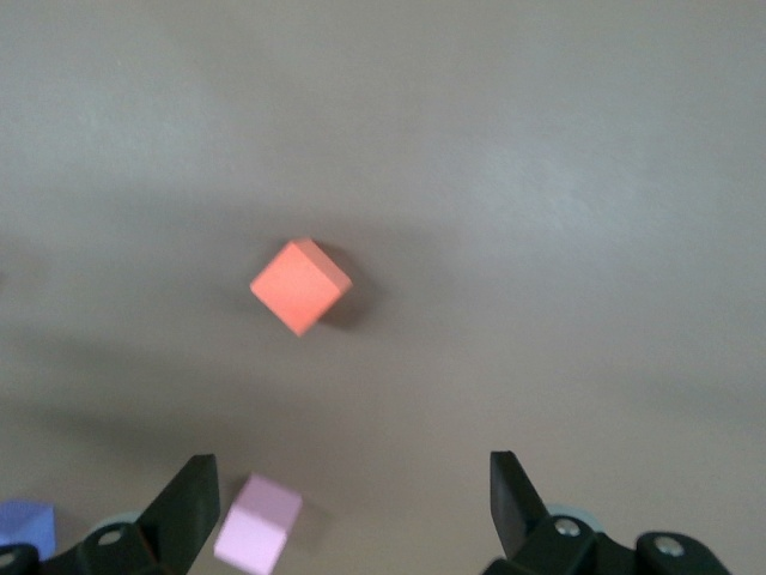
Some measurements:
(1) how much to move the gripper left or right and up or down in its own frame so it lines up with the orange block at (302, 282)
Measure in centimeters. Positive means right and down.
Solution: -6.1, -3.7
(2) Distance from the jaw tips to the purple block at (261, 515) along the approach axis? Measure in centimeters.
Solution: 28.6
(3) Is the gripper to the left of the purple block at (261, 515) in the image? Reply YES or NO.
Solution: NO
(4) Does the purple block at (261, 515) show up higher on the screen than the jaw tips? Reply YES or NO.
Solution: NO
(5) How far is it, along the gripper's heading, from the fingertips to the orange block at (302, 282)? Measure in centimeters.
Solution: 25.2
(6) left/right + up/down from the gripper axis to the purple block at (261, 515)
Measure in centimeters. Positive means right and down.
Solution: -11.4, 20.6
